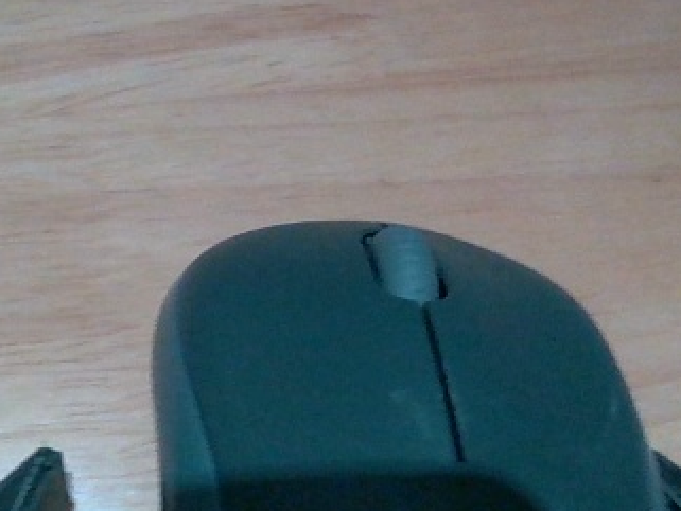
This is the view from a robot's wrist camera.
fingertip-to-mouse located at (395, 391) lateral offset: 0.5 cm to the right
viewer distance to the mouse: 8.6 cm
